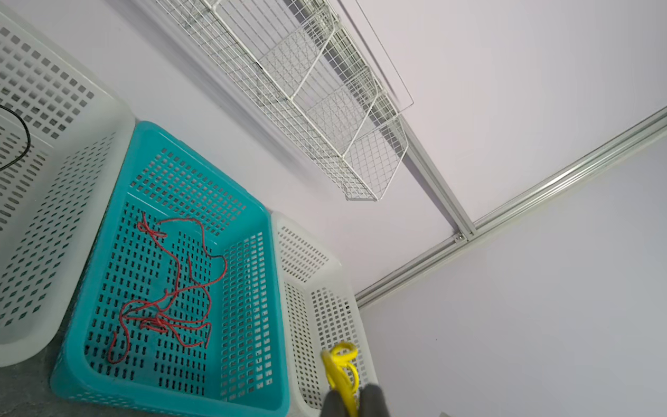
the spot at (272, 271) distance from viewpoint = 57.6 cm.
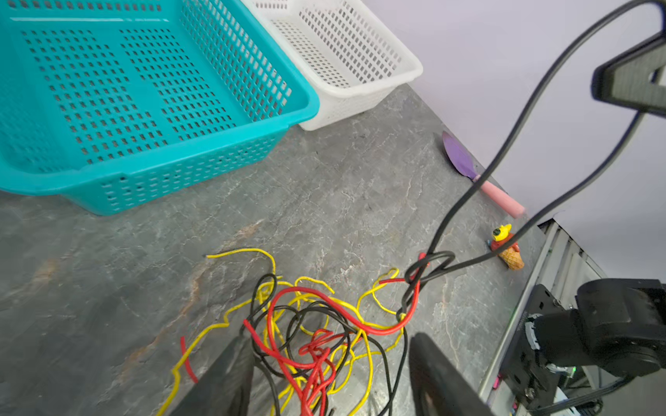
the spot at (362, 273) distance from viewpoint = 33.3 cm.
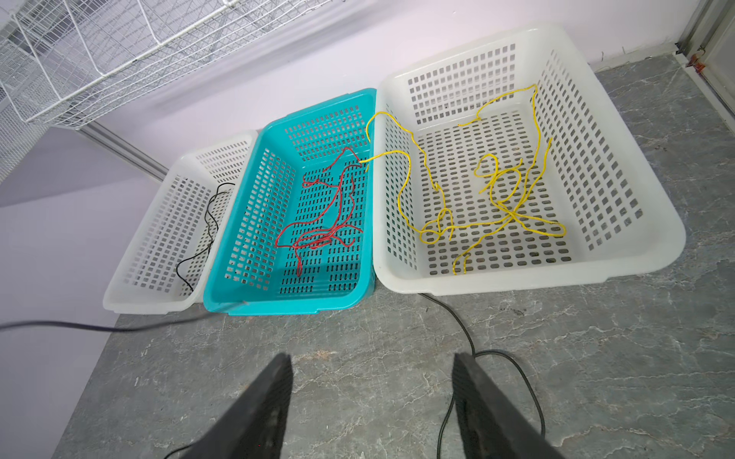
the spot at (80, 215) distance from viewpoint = 61.9 cm.
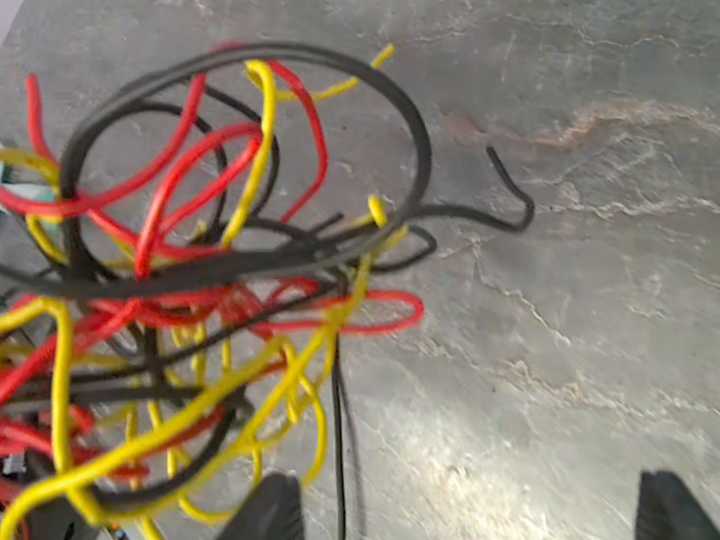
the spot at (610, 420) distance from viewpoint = 26.0 cm.
